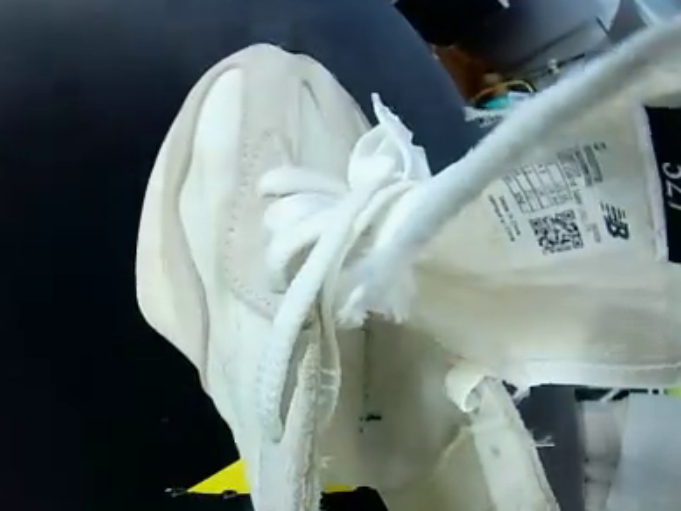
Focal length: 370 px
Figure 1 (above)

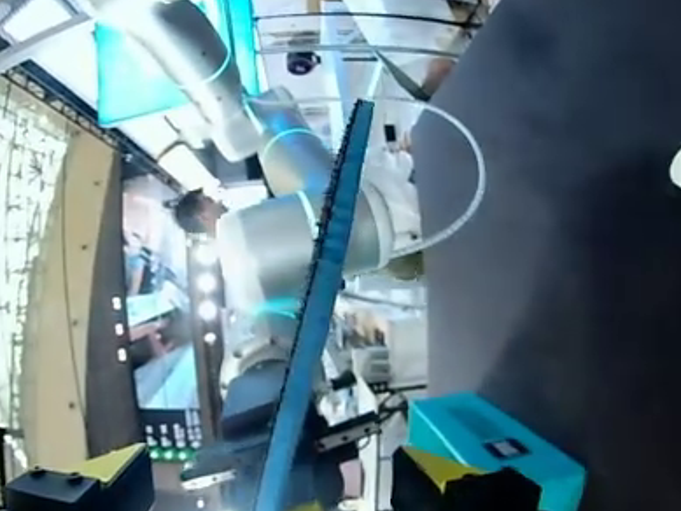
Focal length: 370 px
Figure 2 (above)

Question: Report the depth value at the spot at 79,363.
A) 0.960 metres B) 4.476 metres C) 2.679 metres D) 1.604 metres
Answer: B

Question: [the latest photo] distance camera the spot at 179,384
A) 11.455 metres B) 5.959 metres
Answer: B

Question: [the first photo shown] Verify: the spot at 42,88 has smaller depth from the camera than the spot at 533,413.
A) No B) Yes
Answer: B

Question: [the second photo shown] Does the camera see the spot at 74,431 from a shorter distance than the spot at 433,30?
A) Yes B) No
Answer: B

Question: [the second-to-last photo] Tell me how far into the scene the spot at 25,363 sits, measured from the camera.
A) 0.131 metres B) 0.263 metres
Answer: A

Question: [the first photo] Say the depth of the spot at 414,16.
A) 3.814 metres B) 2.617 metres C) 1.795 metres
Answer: C

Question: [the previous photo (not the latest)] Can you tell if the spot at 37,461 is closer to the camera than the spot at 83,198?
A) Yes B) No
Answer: A

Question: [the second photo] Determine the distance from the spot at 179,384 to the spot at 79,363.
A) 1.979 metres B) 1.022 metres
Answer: A

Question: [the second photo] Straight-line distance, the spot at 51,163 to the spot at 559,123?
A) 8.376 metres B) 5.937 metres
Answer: B

